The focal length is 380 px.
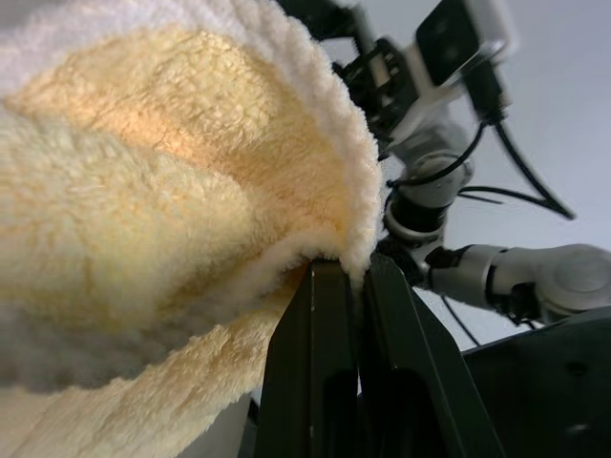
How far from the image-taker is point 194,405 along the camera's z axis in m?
0.11

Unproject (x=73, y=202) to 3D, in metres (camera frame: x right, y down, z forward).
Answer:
(-0.039, -0.005, 0.063)

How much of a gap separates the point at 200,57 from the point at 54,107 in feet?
0.10

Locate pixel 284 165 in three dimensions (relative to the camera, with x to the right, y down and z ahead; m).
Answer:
(-0.005, -0.016, 0.095)

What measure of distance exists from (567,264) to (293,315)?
310 mm

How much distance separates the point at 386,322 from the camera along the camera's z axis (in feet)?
0.23

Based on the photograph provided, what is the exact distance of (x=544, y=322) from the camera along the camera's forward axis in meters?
0.32

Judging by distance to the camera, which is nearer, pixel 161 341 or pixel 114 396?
pixel 161 341

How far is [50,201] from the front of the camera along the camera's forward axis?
2.38 inches

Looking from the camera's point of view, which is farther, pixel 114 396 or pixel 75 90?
pixel 114 396

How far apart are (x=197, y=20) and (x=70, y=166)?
0.120 feet

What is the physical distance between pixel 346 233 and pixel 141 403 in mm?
73

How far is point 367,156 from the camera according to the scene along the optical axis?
0.277 feet

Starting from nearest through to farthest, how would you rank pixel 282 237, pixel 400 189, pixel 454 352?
pixel 454 352
pixel 282 237
pixel 400 189

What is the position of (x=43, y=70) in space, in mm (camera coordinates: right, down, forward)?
(-45, -28, 64)

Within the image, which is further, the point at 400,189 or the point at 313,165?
the point at 400,189

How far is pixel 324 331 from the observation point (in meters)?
0.07

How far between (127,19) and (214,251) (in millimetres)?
48

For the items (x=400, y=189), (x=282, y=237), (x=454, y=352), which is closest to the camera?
(x=454, y=352)

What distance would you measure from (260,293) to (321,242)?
18 mm

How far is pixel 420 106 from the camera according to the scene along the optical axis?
8.71 inches

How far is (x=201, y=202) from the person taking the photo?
0.09m

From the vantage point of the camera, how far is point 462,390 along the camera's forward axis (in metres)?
0.06
